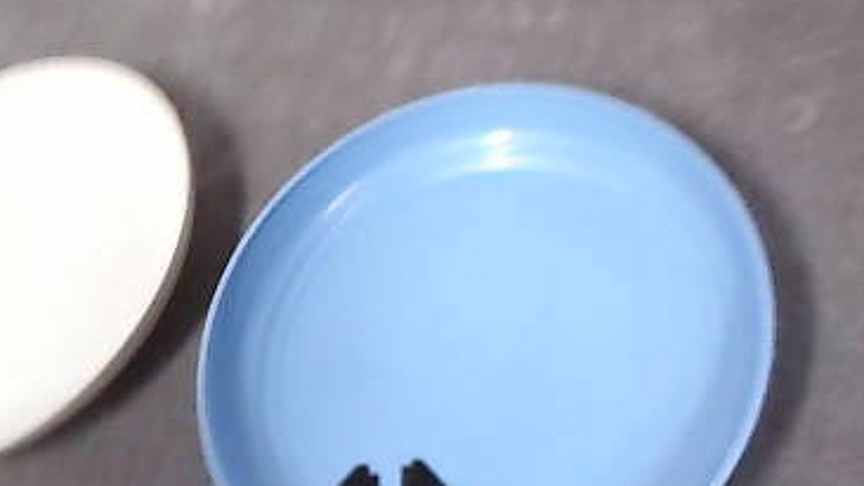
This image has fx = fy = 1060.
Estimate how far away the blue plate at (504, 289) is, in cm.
36.3
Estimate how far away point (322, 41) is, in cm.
48.9
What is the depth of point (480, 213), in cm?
40.5
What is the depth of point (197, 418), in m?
0.411
